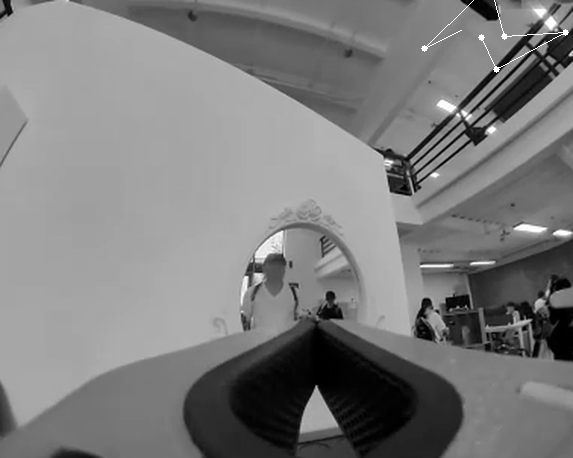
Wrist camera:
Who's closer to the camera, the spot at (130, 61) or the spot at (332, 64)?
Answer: The spot at (130, 61).
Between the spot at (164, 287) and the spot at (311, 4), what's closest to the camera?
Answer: The spot at (164, 287).
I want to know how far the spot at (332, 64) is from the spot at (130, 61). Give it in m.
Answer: Roughly 4.667 m.
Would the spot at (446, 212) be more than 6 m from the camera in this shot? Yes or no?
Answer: No.
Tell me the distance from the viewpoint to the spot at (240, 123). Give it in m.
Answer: Roughly 1.002 m.
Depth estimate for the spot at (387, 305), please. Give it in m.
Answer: Roughly 0.857 m.
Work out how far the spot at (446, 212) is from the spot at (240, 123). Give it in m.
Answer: Roughly 3.065 m.
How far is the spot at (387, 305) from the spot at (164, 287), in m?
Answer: Roughly 0.827 m.
